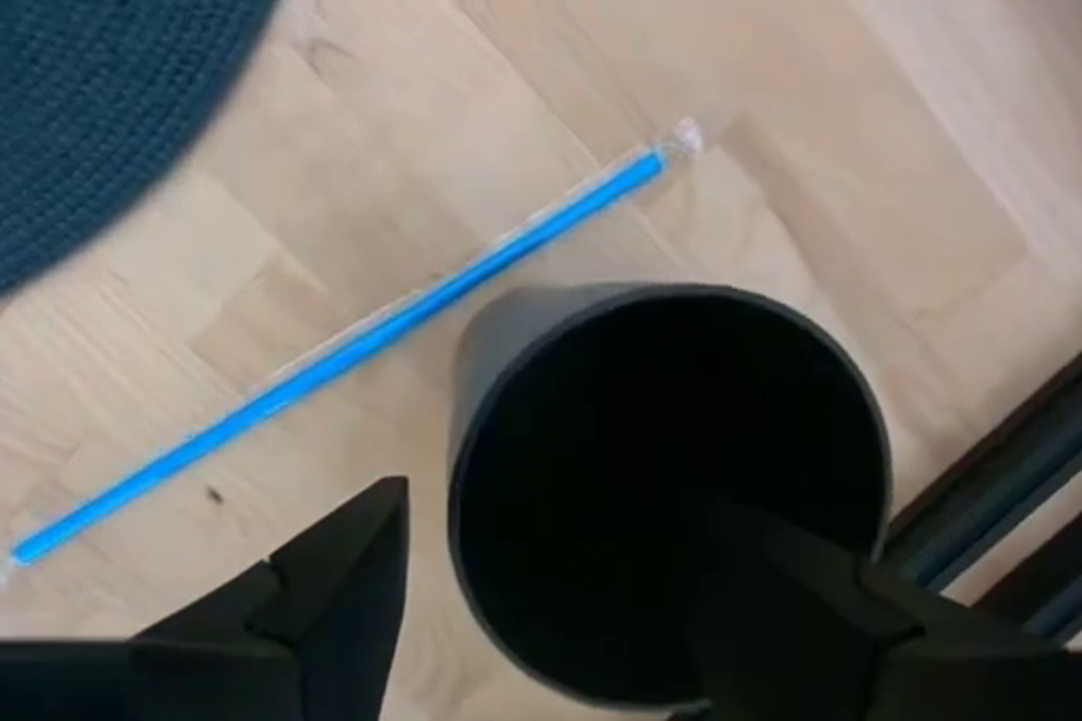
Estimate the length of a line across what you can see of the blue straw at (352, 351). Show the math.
Actual size: about 26.6 cm
Edge pixels: (14, 561), (663, 159)
Size in the image = sqrt((663 - 14)^2 + (561 - 159)^2) = 763 px
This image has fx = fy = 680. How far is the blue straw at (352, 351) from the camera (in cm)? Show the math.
Distance = focal length * actual size / size in the image = 680 * 26.6 / 763 = 23.7 cm
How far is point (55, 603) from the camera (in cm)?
24.4
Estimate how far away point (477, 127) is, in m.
0.22
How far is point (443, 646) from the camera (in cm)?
25.7
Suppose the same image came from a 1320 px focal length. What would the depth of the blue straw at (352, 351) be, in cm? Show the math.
Distance = focal length * actual size / size in the image = 1320 * 26.6 / 763 = 46.0 cm
